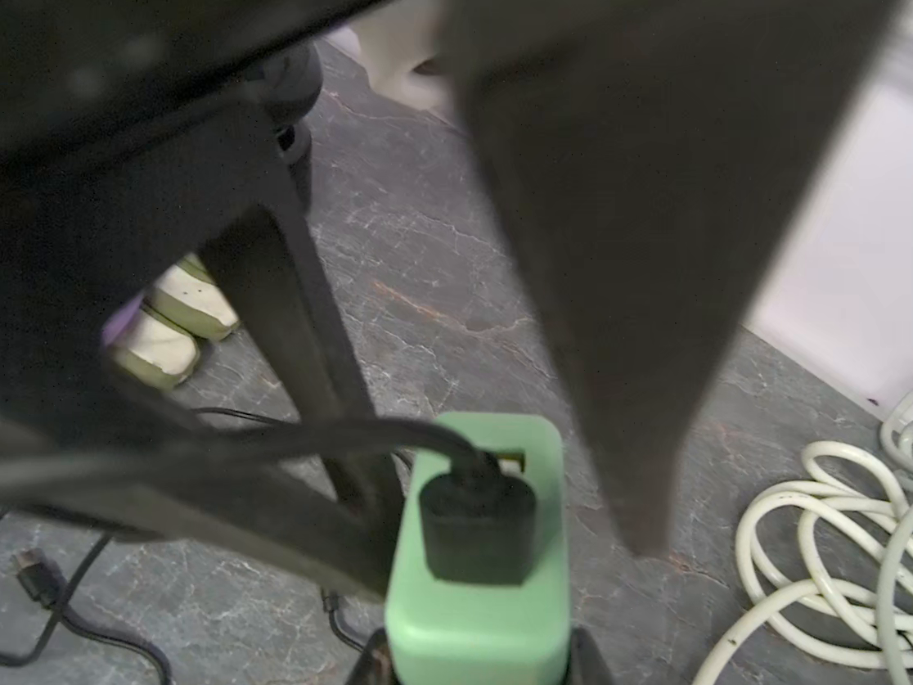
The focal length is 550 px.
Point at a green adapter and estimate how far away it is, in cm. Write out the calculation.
Position in the image: (479, 641)
Edges: (390, 580), (568, 592)
Size in pixels = √((568 − 390)² + (592 − 580)²) = 178 px
Physical size ≈ 2.5 cm
Depth = focal length × physical size ÷ size in pixels = 550 × 2.5 ÷ 178 = 7.7 cm
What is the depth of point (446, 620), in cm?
7.2
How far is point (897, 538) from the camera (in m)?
0.285
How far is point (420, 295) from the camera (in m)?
0.369
